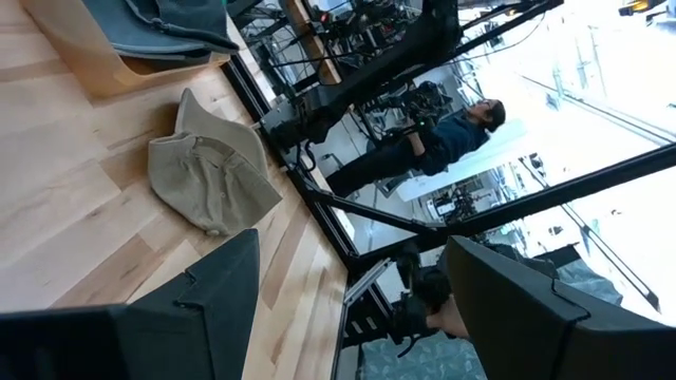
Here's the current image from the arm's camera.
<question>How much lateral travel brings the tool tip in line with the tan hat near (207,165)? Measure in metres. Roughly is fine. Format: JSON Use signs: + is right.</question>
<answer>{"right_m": -0.21}</answer>
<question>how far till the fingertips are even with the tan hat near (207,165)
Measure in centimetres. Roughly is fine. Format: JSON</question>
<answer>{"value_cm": 39}</answer>
